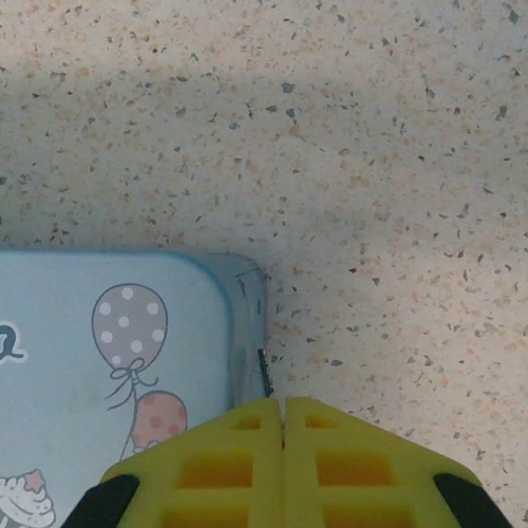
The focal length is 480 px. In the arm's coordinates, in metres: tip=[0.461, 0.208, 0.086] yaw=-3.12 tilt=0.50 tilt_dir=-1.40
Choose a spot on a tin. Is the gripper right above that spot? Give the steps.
Tin: pixel (20, 399)
Spot straight below the gripper: (299, 353)
Error right in the picture ≈ -0.052 m
Error up in the picture ≈ 0.004 m
Picture right, in the arm's axes = (cos(yaw), sin(yaw)) = (cos(-3.12), sin(-3.12)) = (-1.000, -0.022)
Picture up, in the arm's axes = (-sin(yaw), cos(yaw)) = (0.022, -1.000)
Move = error right * picture right + error up * picture up = -0.052 * (-1.000, -0.022) + 0.004 * (0.022, -1.000) = (0.052, -0.003) m
Goal = tip + move = (0.461, 0.208) + (0.052, -0.003) = (0.513, 0.205) m
Distance to move = sqrt(0.052^2 + (-0.003)^2) = 0.052 m
Lined up (within 0.02 m)? 0.052 >= 0.02, so no
